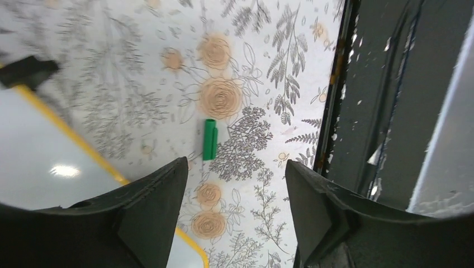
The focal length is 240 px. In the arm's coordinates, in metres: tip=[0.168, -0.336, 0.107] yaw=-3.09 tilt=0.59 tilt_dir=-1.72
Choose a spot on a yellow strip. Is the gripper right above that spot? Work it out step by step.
Yellow strip: pixel (198, 250)
Where the gripper would land: (223, 127)
Gap right in the picture ≈ -0.031 m
Gap up in the picture ≈ -0.129 m
Picture right, in the arm's axes = (cos(yaw), sin(yaw)) = (cos(-3.09), sin(-3.09)) = (-0.999, -0.052)
Picture up, in the arm's axes = (-sin(yaw), cos(yaw)) = (0.052, -0.999)
Move = gap right × picture right + gap up × picture up = -0.031 × (-0.999, -0.052) + (-0.129) × (0.052, -0.999) = (0.024, 0.130) m
Target = tip + move = (0.168, -0.336) + (0.024, 0.130) = (0.192, -0.206) m
Distance to move = √(0.024² + 0.130²) = 0.132 m
Lined up (within 0.02 m)? 0.132 ≥ 0.02, so no
